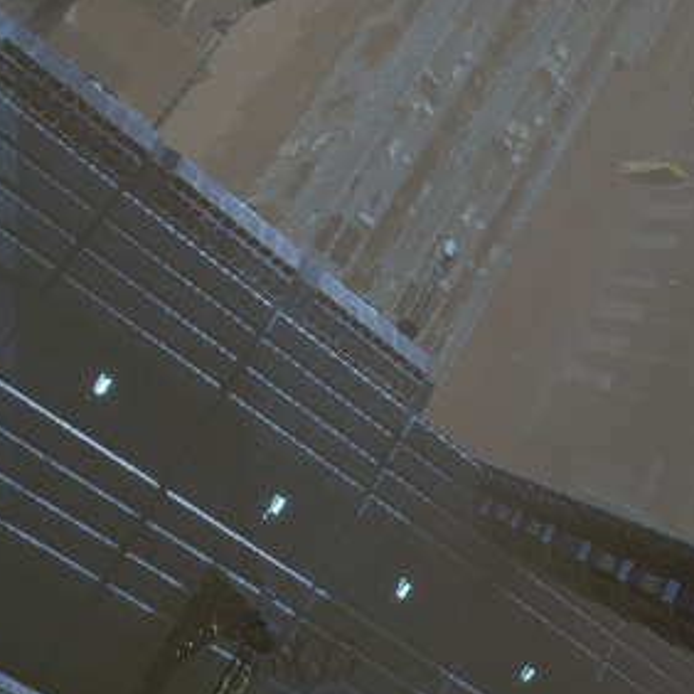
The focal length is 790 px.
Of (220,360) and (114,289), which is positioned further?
(220,360)

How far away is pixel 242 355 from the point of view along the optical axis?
77.3ft

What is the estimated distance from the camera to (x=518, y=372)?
202 feet

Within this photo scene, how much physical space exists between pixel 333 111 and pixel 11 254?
3449cm

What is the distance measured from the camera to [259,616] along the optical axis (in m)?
19.7

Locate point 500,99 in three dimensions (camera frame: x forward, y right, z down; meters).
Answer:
(46.13, 8.95, -14.73)

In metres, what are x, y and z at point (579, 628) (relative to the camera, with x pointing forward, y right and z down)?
(31.58, 7.79, 9.37)

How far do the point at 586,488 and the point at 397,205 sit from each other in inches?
898

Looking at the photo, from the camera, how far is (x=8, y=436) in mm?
20389

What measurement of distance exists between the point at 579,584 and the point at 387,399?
719cm

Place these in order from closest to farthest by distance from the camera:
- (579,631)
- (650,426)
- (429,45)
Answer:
1. (579,631)
2. (429,45)
3. (650,426)

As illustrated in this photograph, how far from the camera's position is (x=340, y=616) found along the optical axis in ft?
86.5

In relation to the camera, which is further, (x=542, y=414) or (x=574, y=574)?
(x=542, y=414)

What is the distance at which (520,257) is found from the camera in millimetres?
63622

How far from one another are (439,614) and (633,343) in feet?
123

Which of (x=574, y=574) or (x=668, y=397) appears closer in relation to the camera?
(x=574, y=574)

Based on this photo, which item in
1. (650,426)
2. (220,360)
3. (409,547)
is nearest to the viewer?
(220,360)

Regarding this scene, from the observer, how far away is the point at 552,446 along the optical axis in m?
59.3

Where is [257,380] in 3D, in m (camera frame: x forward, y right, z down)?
(23.87, -2.77, 0.84)

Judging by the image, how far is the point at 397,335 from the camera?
2733cm

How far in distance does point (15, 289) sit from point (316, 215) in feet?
73.2

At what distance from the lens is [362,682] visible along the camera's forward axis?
88.8 ft

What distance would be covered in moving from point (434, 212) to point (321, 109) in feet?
38.4
